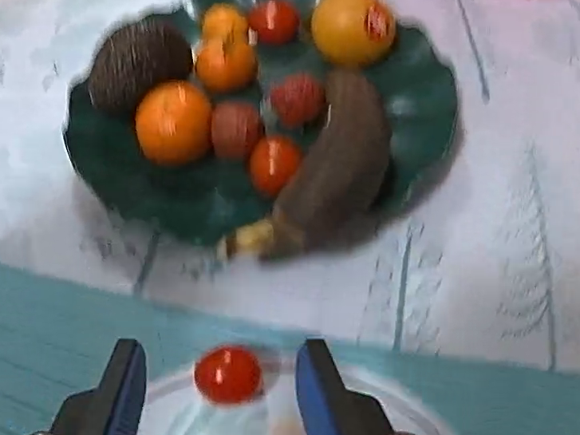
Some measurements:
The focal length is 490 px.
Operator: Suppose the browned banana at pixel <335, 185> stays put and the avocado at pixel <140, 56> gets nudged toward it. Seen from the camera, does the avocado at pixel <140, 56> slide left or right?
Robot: right
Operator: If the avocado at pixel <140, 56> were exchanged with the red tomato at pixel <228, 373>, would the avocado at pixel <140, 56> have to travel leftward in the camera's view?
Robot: no
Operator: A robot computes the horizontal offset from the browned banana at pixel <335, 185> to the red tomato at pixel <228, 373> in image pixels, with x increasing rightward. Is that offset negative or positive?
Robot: negative
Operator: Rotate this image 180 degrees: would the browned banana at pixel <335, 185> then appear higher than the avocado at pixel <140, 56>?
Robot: yes
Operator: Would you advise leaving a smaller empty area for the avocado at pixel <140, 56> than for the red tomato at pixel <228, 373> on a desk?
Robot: no
